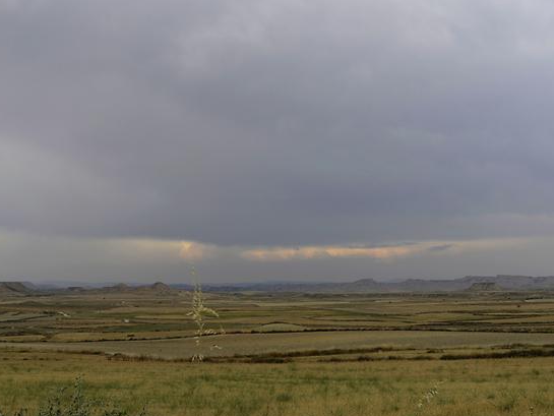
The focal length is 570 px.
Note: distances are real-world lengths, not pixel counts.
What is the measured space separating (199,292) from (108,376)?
32.8m

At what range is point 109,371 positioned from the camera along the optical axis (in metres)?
38.7

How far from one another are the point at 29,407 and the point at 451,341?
170 feet

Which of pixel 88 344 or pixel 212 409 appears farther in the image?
pixel 88 344

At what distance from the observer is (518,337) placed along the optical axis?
65335 mm

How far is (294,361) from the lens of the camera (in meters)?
47.0

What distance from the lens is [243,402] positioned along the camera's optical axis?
22609 mm

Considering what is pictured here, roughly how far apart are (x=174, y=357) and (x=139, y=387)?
2342 centimetres

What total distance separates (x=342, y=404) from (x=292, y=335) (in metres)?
56.6

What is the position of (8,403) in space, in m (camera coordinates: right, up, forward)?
(-9.49, -6.89, 20.82)

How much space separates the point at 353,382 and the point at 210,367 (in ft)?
47.9

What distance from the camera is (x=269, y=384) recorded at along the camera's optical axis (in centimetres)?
3011

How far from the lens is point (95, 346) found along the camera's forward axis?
214ft

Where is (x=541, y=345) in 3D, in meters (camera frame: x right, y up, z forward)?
(24.07, -12.49, 52.48)

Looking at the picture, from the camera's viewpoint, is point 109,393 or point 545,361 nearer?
point 109,393

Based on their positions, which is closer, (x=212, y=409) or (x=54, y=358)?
(x=212, y=409)

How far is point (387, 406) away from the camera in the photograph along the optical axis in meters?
20.5

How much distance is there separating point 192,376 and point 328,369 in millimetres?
9324

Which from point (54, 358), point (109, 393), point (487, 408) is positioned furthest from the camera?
point (54, 358)

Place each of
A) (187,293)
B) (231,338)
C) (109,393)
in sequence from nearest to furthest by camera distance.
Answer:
(187,293) → (109,393) → (231,338)

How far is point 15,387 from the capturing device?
28.7m

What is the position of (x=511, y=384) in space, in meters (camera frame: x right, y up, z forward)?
(11.17, -8.40, 27.53)

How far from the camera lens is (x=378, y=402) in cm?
2191
